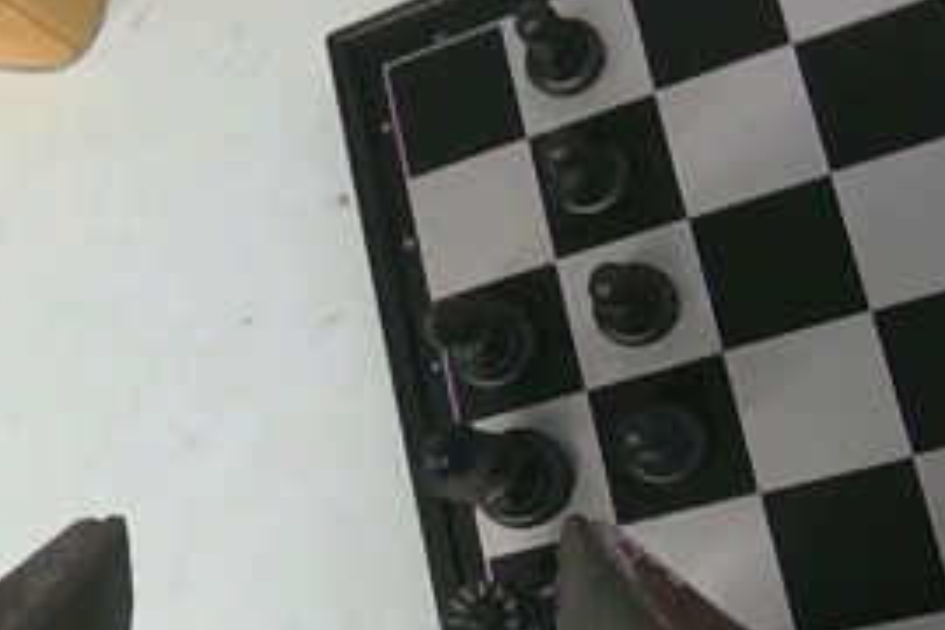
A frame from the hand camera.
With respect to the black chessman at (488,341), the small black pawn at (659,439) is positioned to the right in the frame.
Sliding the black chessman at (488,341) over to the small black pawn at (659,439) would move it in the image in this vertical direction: down.
